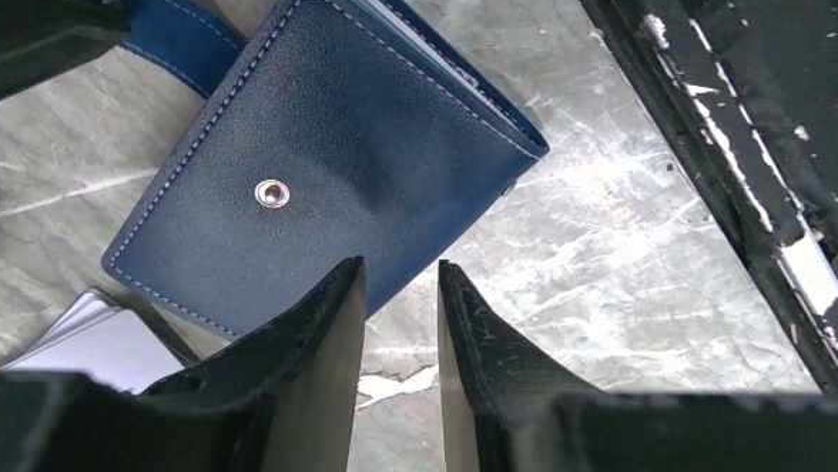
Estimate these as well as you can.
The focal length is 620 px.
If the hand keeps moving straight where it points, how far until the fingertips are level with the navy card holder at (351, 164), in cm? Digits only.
2.8
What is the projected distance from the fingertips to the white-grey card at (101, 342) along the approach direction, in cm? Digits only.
1.7
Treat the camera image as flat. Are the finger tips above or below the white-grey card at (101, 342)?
Above.
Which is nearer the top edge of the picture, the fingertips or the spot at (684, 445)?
The fingertips.
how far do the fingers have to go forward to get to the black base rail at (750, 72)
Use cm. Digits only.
4.9
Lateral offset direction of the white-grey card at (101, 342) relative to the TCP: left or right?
left
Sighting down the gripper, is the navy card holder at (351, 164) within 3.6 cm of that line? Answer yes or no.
Yes.
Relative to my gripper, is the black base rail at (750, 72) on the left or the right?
right
